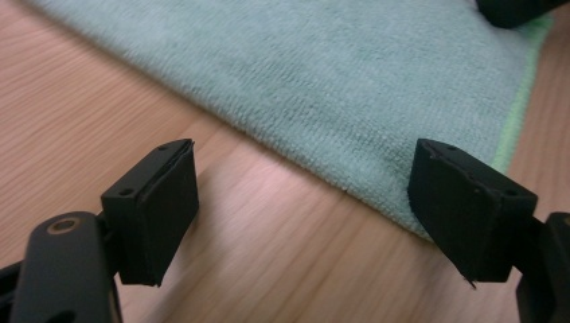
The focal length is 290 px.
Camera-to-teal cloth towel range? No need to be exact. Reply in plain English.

0.12m or so.

